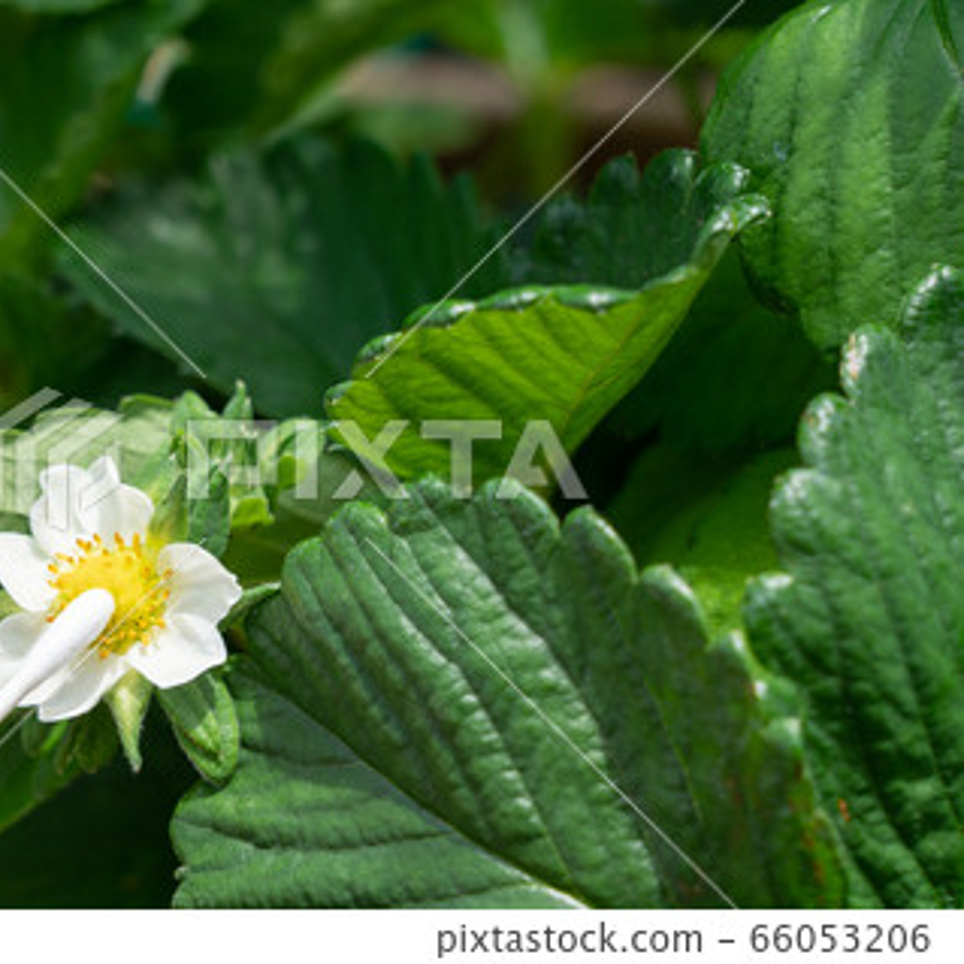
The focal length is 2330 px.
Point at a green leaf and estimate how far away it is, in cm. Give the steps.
Pixel: (500, 729)
Endpoints: (240, 705), (802, 766)
Apparent size = √((802 - 240)² + (766 - 705)²) = 565 px
Actual size ≈ 6.4 cm
Distance from the camera = focal length × actual size / apparent size = 2330 × 6.4 / 565 = 26.4 cm
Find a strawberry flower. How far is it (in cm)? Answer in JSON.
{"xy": [116, 563], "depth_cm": 27.2}
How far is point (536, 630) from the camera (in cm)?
26.0
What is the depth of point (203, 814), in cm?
27.2
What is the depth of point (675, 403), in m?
0.31
